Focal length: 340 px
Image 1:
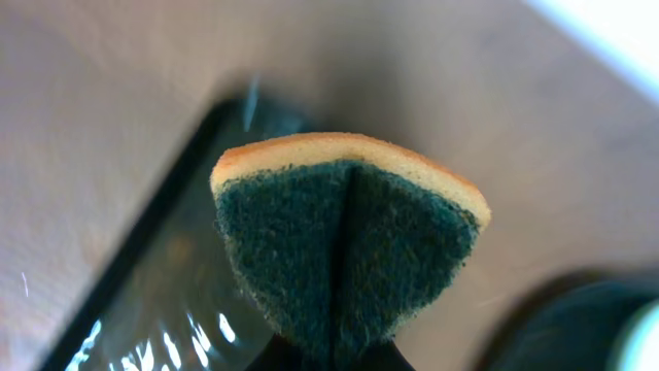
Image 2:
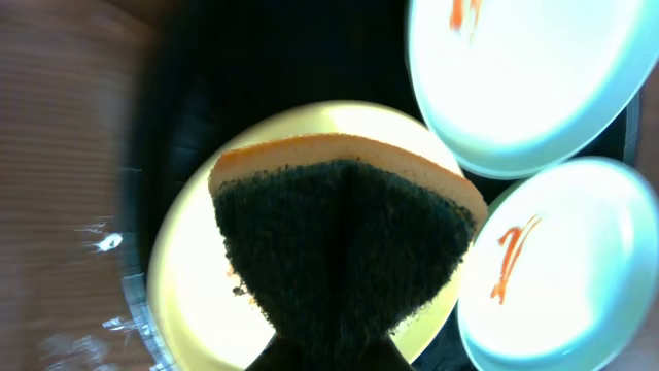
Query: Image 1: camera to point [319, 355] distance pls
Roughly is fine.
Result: Approximately 0.07 metres.
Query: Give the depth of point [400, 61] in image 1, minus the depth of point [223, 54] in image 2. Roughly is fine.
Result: 0.19 metres.
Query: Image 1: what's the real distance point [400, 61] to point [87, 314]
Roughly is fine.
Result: Approximately 0.33 metres.
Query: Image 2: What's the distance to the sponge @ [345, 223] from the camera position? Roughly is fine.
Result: Approximately 0.06 metres.
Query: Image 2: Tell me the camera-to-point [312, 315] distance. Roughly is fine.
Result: Approximately 0.06 metres.
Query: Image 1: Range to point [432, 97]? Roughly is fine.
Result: Approximately 0.34 metres.
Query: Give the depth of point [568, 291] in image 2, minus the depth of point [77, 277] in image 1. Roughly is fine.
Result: 0.06 metres.
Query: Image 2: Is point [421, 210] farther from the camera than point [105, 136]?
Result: No.
